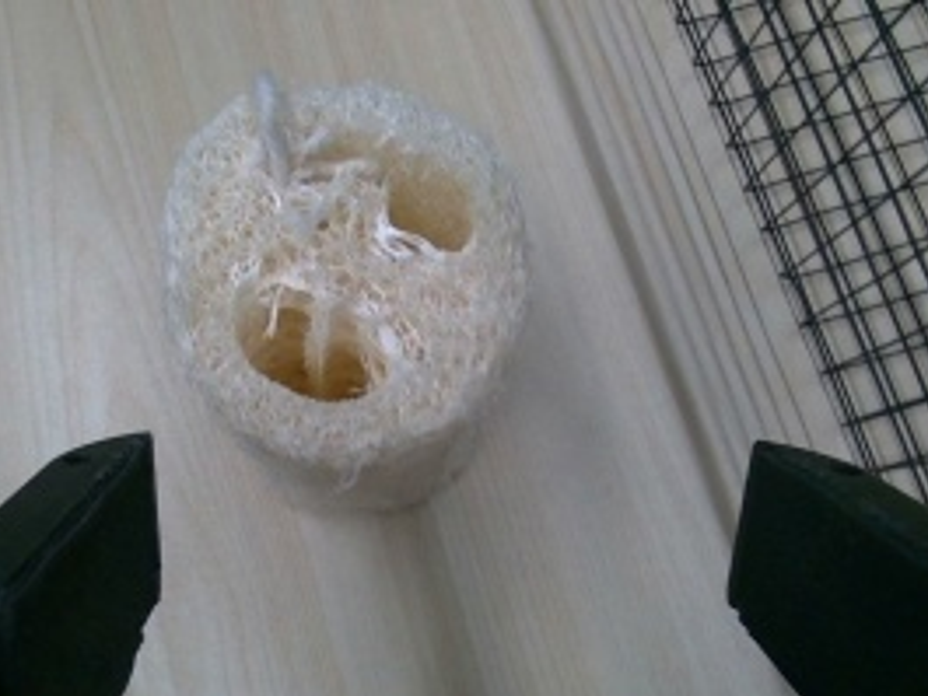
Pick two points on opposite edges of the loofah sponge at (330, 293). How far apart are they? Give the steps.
True size ≈ 5.6 cm
Endpoints: (169, 285), (522, 304)
Size in the image = √((522 − 169)² + (304 − 285)²) = 354 px
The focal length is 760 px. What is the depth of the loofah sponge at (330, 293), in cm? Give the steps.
Depth = focal length × true size ÷ size in the image = 760 × 5.6 ÷ 354 = 12.0 cm
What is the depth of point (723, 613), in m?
0.183
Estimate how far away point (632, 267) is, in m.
0.201
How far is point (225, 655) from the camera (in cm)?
18.5
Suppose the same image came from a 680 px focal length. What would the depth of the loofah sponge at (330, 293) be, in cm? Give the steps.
Depth = focal length × true size ÷ size in the image = 680 × 5.6 ÷ 354 = 10.8 cm
